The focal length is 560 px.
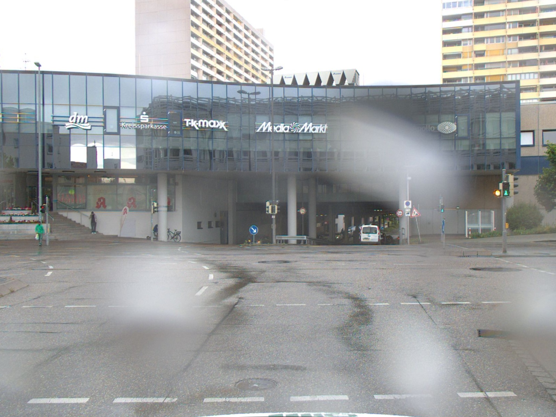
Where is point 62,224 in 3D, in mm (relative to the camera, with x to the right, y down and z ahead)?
(-17322, 1246, 45342)

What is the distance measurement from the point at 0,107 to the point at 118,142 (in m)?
8.36

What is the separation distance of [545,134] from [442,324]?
55289mm

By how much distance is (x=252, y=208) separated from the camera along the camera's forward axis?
68371 millimetres

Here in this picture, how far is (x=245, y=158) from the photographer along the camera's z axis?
39204 millimetres

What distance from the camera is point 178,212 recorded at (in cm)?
4958

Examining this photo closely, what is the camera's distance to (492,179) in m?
53.2

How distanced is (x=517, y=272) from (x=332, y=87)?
115 ft

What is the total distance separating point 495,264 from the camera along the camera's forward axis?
16.8 m

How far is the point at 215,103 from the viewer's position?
4546 centimetres

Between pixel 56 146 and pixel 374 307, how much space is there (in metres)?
38.2

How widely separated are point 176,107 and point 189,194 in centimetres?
929

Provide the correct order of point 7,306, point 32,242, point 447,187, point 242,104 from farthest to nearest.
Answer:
point 447,187 > point 242,104 > point 32,242 > point 7,306

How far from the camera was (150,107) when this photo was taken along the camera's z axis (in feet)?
143

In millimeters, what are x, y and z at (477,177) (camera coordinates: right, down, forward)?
(19129, -2852, 53544)

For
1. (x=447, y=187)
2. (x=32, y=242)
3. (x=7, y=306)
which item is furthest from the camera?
(x=447, y=187)

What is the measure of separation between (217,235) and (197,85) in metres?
17.0

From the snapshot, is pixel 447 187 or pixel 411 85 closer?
pixel 411 85

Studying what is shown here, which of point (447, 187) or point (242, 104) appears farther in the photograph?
point (447, 187)

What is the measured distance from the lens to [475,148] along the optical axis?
1850 inches

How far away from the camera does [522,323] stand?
298 inches

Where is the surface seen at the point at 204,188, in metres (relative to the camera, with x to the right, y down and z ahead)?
(-7.10, -1.83, 54.08)

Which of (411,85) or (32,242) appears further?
(411,85)
